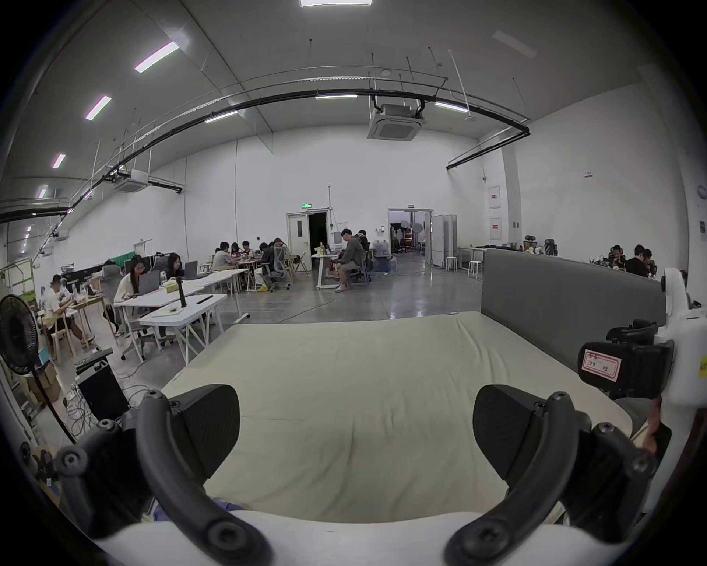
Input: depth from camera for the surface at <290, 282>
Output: The surface at <290, 282> sits about 5.397 m away.
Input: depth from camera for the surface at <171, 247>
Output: The surface at <171, 247> sits about 6.505 m away.
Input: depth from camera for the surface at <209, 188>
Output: The surface at <209, 188> sits about 6.170 m away.
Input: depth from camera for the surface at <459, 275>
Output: The surface at <459, 275> sits about 5.439 m away.
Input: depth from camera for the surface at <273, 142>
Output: The surface at <273, 142> sits about 6.012 m away.
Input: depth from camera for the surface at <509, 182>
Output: The surface at <509, 182> sits about 5.492 m away.
